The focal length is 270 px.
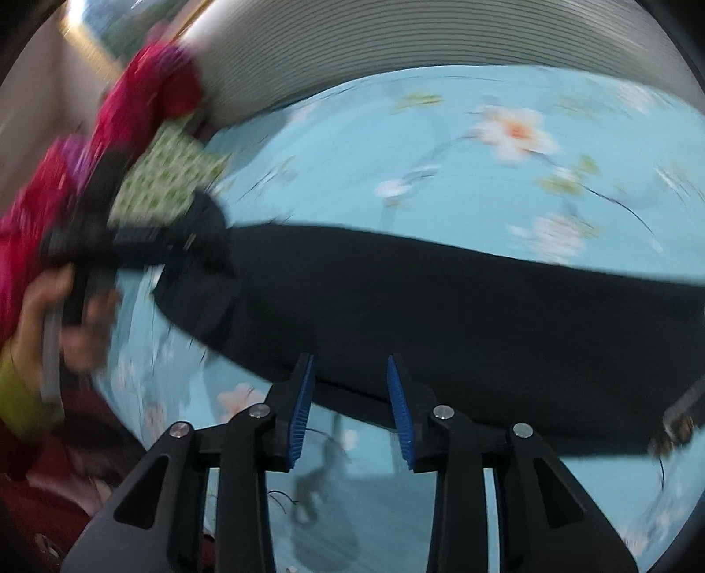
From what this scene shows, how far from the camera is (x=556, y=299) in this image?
0.14 meters

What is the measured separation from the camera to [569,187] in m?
0.17

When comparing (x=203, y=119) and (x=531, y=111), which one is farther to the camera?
(x=203, y=119)

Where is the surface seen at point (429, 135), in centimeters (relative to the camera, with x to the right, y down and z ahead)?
(9.2, -17.6, 26.5)

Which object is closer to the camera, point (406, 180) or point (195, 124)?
point (406, 180)

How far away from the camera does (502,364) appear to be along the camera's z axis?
0.442 ft

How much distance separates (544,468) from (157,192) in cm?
67.8

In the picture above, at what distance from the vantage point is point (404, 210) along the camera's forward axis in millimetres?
243

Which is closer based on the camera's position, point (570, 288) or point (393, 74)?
point (570, 288)

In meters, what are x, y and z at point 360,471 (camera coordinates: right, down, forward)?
(0.008, 0.131, 0.160)

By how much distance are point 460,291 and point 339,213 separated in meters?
0.16

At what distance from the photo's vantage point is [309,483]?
0.17 meters

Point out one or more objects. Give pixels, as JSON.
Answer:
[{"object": "pants", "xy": [439, 299]}]

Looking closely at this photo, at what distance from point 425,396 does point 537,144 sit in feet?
0.91

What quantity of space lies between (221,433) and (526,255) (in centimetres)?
21.5

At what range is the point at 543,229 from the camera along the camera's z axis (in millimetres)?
173

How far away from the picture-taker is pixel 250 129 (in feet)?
1.63

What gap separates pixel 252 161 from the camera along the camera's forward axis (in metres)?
0.44
